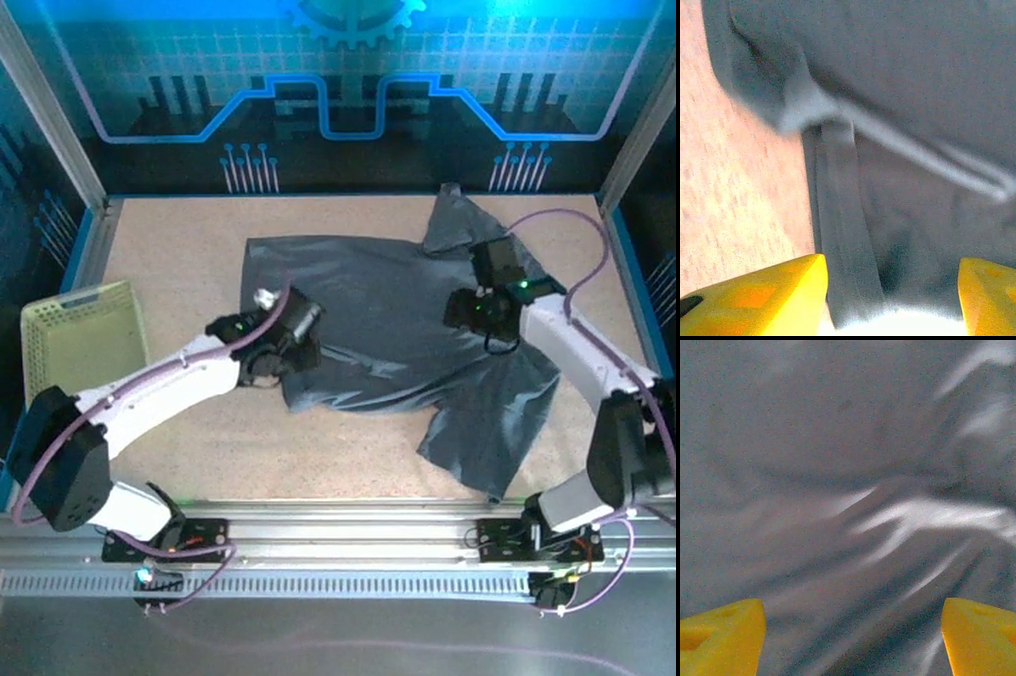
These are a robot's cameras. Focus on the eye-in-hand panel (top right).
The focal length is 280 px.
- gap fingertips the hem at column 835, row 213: 11.6 centimeters
